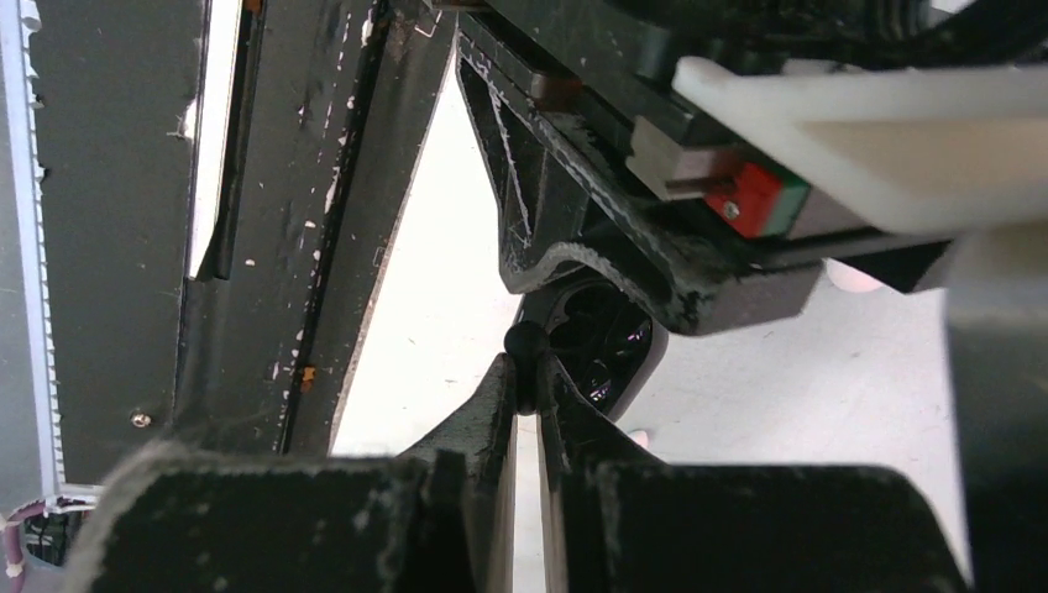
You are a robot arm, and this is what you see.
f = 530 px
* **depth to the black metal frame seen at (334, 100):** 23 cm
